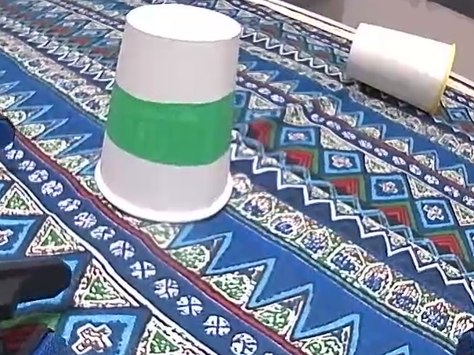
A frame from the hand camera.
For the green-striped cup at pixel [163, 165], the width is 5.7 cm.
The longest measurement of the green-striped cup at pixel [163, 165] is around 10.4 cm.
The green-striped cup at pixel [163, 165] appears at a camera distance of 21.7 cm.
